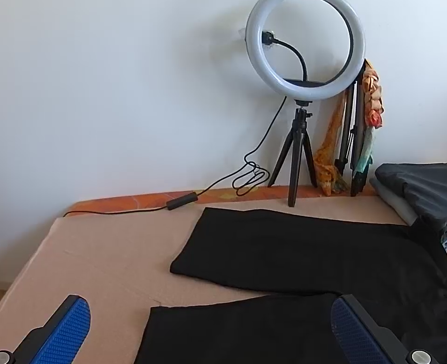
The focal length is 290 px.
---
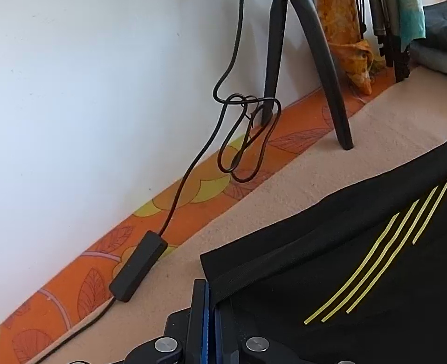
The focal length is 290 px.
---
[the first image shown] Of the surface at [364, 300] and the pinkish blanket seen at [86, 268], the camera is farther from the pinkish blanket seen at [86, 268].
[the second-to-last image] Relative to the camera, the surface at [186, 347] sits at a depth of 284 millimeters.
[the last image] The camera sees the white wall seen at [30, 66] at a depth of 186 millimeters.
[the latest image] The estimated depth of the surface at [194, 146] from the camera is 318 millimeters.
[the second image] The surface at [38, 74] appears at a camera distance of 194 millimeters.
